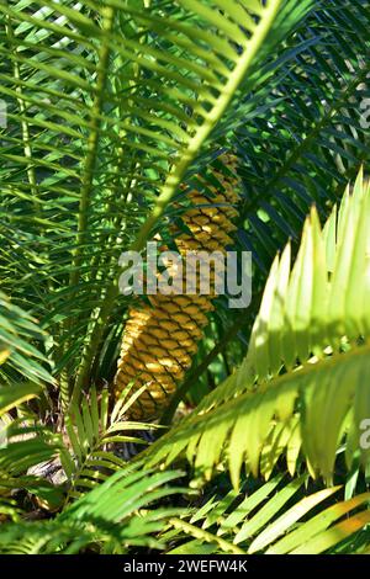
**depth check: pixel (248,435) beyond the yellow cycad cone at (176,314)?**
Nope

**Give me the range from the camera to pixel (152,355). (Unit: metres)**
Approximately 1.94 m

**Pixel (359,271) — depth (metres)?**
Approximately 1.37 m

